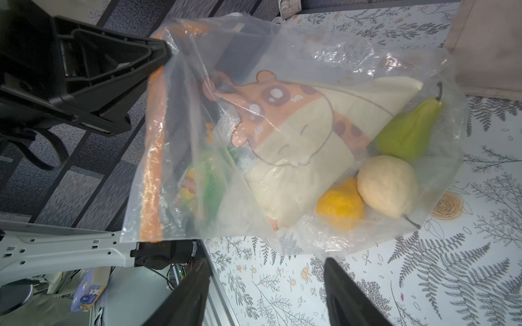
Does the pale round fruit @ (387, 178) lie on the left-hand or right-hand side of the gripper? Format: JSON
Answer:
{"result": "right"}
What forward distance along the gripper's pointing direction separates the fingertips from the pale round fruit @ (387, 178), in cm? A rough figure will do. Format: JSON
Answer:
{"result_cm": 11}
